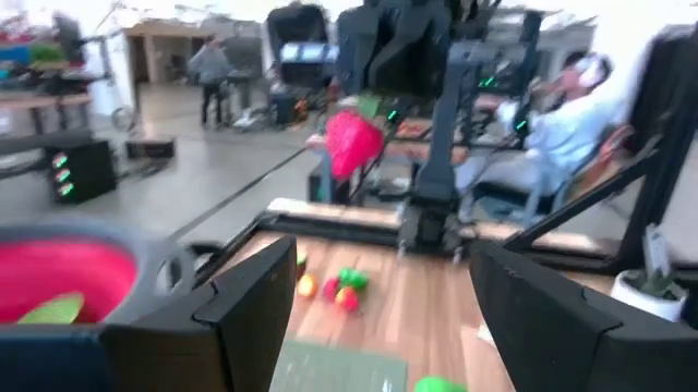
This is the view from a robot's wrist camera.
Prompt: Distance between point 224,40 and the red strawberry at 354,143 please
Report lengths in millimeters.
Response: 5965mm

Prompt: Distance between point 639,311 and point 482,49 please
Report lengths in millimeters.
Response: 207mm

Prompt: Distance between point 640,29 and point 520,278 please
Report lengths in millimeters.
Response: 3798mm

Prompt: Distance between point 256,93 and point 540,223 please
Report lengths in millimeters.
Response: 5705mm

